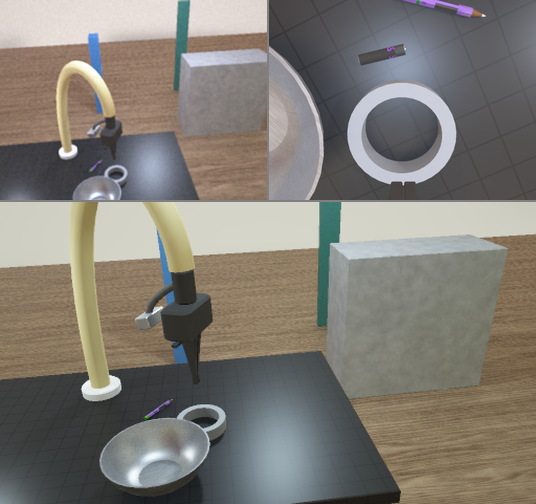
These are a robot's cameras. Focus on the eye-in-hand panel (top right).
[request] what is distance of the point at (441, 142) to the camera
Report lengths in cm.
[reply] about 21.6 centimeters
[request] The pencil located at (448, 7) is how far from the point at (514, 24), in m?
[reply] about 0.066 meters
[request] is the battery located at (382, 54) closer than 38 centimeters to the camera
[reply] yes
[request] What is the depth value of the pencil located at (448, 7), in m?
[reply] about 0.205 meters
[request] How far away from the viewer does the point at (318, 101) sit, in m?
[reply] about 0.232 meters
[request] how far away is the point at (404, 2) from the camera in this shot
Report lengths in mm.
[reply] about 212 millimeters
